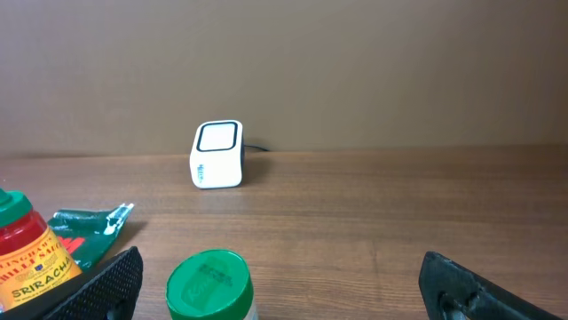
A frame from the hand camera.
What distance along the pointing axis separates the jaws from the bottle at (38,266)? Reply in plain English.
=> Looking down the gripper's axis, the fingertips are behind the bottle at (38,266) by 97 mm.
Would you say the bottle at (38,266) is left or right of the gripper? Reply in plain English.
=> In the photo, the bottle at (38,266) is found to the left of the gripper.
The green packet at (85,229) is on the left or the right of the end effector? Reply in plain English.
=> To line up with the green packet at (85,229), the gripper must shift left.
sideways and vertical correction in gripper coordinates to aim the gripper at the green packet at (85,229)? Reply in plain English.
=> The in-plane displacement from the gripper axis to the green packet at (85,229) amounts to 276 mm to the left and 185 mm down.
